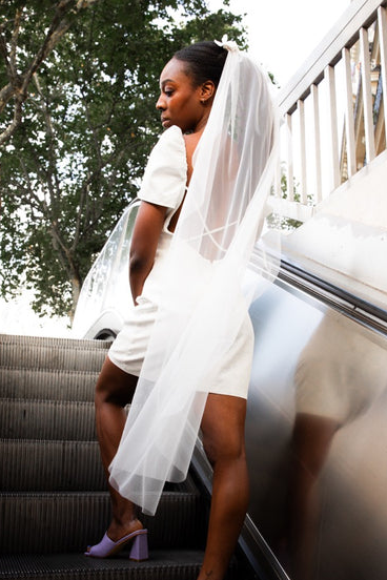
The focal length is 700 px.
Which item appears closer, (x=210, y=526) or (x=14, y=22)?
(x=210, y=526)

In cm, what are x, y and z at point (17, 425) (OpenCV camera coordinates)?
(-81, 62, 329)

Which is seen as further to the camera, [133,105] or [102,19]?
[133,105]

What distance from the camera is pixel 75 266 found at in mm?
16659

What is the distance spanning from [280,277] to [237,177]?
68 cm

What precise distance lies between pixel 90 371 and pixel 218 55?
9.16ft

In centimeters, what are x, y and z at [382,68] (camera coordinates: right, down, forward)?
(94, -110, 342)

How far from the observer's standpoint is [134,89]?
15844 millimetres

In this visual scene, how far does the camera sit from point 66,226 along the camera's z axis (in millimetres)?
17923

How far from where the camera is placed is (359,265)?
86.1 inches

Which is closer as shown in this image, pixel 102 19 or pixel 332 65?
pixel 332 65

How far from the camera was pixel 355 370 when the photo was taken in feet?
6.69

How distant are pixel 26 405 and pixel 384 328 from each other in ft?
6.41

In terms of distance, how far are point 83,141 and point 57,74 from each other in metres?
1.78

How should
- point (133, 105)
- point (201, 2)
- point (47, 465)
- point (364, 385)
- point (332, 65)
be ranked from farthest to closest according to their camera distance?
point (133, 105)
point (201, 2)
point (332, 65)
point (47, 465)
point (364, 385)

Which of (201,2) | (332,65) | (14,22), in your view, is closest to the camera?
(332,65)

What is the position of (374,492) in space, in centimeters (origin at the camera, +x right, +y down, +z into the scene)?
(46, 51, 180)

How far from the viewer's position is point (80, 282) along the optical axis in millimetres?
16552

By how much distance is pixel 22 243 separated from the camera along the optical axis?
63.3ft

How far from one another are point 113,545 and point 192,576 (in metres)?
0.27

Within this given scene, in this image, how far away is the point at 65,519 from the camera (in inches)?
98.9

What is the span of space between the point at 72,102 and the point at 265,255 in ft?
51.3

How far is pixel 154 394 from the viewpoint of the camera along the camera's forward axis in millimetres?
1988
